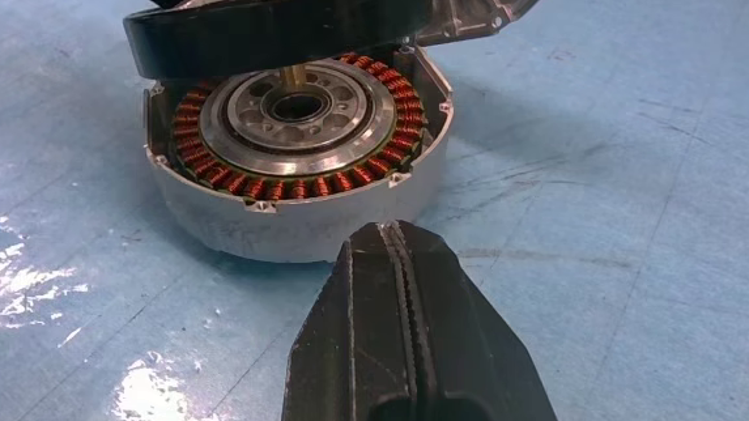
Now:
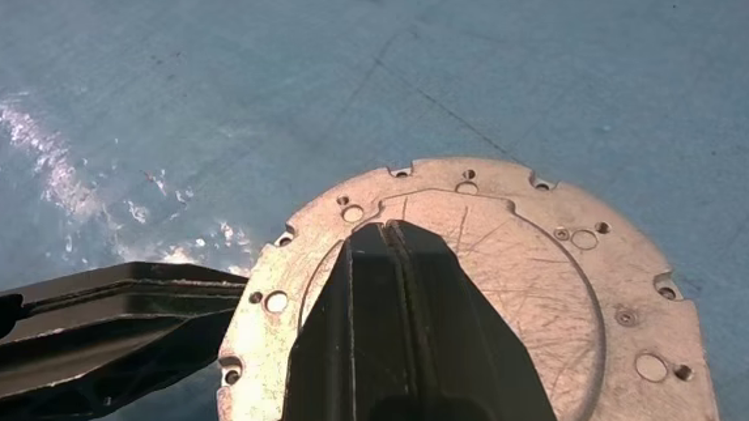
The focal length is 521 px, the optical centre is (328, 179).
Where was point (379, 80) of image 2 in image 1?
hidden
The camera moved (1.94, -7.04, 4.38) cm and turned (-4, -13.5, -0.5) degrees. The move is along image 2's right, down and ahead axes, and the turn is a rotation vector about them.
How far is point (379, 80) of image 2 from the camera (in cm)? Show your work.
In image 1: hidden, so can't triangulate
Depth: about 22.9 cm
